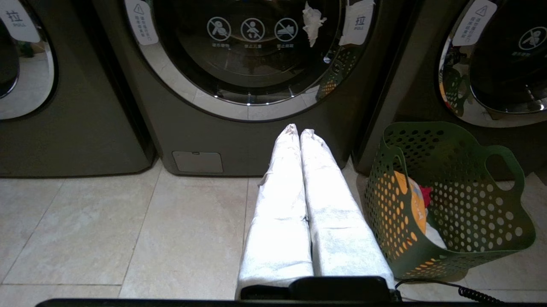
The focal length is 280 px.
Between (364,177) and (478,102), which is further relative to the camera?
(364,177)

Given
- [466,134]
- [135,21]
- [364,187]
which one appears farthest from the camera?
[364,187]

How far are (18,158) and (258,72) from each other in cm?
82.0

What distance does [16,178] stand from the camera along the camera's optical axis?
0.951m

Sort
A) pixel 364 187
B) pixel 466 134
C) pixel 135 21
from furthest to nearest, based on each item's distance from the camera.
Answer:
pixel 364 187
pixel 466 134
pixel 135 21

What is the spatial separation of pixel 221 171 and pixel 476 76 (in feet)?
2.512

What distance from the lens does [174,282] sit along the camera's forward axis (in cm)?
75.4

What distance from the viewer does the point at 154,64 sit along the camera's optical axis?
63.5cm

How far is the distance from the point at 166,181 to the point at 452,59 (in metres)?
0.911

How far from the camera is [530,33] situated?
23.30 inches

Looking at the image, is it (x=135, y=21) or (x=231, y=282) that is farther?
(x=231, y=282)

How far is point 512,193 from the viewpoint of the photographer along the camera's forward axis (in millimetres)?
617

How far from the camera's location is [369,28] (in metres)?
0.602

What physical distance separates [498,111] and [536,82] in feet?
0.318

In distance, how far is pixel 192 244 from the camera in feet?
2.708

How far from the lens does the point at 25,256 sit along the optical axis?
2.579 ft

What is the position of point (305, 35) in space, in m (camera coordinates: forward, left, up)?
(0.615, -0.072, 0.266)

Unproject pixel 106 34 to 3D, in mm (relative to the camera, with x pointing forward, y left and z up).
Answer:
(620, 374, 271)

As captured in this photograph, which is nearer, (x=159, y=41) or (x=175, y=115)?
(x=159, y=41)

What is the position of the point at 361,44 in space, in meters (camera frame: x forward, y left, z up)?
(0.627, -0.201, 0.252)

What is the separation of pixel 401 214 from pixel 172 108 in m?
0.633

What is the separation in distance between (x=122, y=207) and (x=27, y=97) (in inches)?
15.58

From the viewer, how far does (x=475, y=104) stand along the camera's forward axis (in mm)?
714
